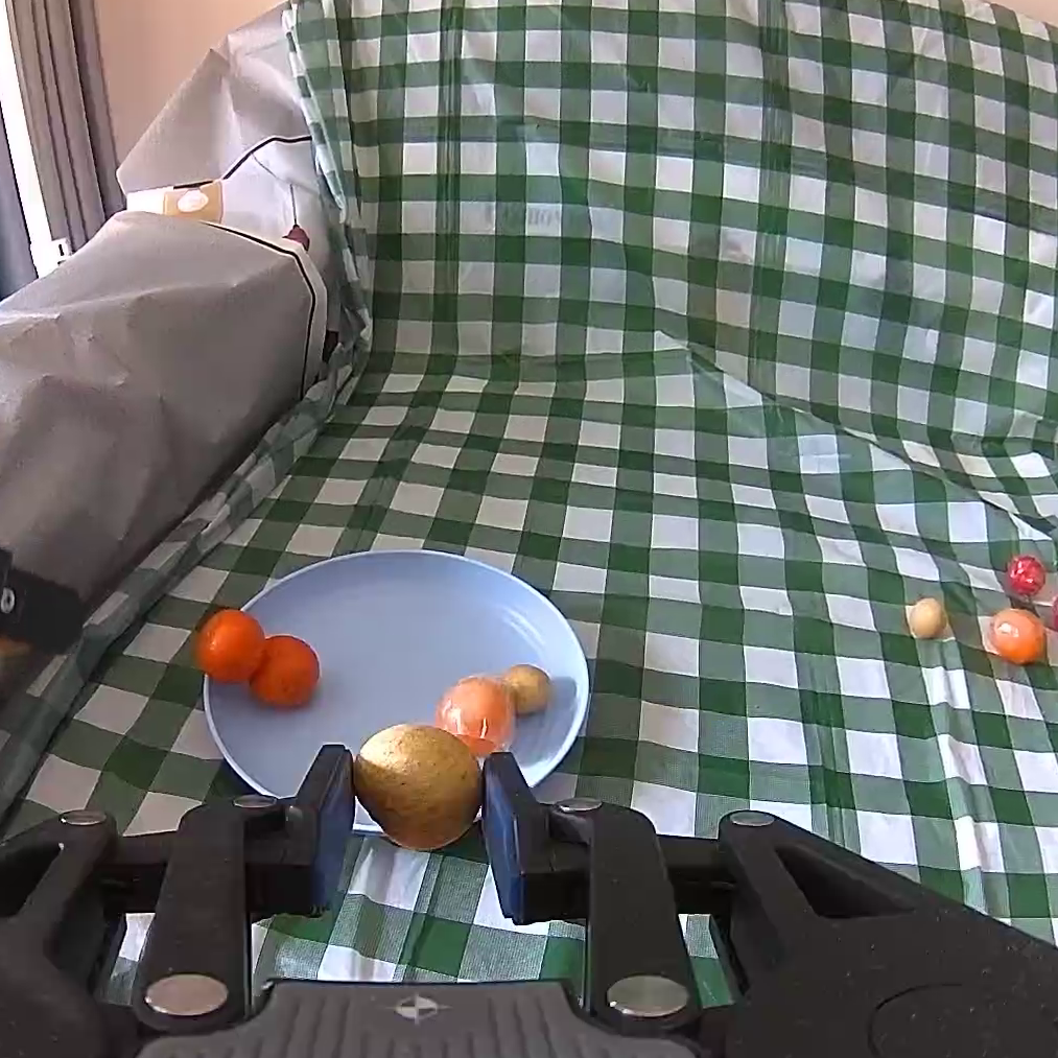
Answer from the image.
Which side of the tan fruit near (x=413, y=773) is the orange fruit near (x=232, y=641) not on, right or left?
Right
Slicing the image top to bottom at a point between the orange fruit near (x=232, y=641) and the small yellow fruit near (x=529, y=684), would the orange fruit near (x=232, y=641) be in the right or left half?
Left
